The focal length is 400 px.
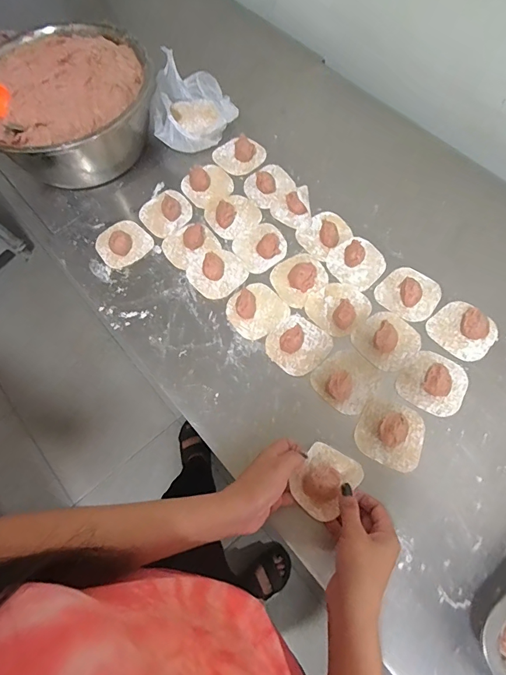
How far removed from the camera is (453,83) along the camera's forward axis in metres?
0.718

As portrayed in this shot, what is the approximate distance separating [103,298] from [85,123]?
0.906 ft

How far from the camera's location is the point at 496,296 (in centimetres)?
55.9

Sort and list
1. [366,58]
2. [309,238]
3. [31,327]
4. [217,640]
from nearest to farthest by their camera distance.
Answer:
1. [217,640]
2. [309,238]
3. [366,58]
4. [31,327]

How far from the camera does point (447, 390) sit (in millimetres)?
498

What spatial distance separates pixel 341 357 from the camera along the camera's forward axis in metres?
0.534

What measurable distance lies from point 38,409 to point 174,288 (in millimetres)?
1073

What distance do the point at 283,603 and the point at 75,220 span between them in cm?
105.1

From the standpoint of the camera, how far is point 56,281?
1.512 meters

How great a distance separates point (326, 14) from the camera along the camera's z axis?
0.753 meters

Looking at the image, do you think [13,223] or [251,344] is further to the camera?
[13,223]

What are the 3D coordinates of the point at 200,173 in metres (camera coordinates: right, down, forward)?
(-0.084, -0.262, 0.643)

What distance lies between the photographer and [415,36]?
27.81 inches

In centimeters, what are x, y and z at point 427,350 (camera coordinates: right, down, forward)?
(23.0, 1.7, 53.1)

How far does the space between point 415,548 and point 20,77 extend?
0.842 m

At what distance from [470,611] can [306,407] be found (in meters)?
0.267

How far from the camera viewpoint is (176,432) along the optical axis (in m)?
1.283

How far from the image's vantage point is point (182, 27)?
0.844 metres

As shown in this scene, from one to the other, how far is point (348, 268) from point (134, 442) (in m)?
0.985

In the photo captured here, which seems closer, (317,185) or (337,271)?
(337,271)

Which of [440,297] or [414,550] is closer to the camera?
[414,550]

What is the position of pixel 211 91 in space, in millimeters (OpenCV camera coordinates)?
(-72, -428, 700)

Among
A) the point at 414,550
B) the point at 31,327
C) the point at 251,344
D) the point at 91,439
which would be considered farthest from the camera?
the point at 31,327
